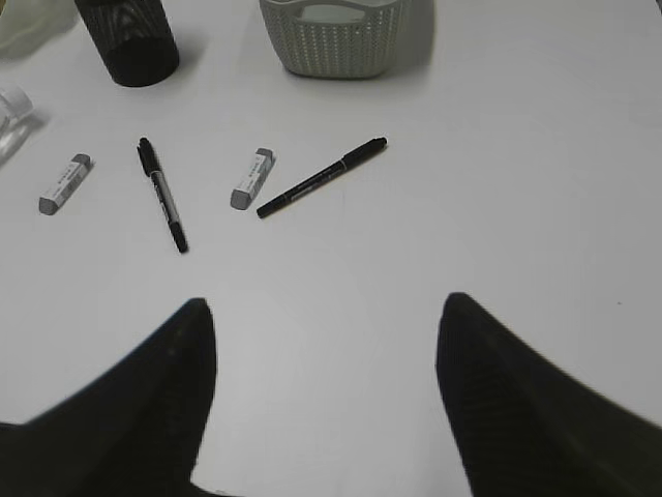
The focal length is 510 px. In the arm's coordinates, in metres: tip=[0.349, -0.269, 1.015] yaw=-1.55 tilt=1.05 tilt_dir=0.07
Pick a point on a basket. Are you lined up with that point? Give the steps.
Basket: at (323, 38)
Going straight down, the gripper lands at: (356, 496)
Error right in the image ~ -0.012 m
Error up in the image ~ 0.372 m
Image right, in the arm's axes = (cos(yaw), sin(yaw)) = (cos(-1.55), sin(-1.55)) = (0.021, -1.000)
Image up, in the arm's axes = (-sin(yaw), cos(yaw)) = (1.000, 0.021)
Move = error right * image right + error up * image up = -0.012 * (0.021, -1.000) + 0.372 * (1.000, 0.021) = (0.372, 0.020) m
Goal = tip + move = (0.349, -0.269) + (0.372, 0.020) = (0.721, -0.249) m
Length of the move = sqrt(0.372**2 + 0.020**2) = 0.373 m
Lined up (within 0.02 m)? 0.373 >= 0.02, so no
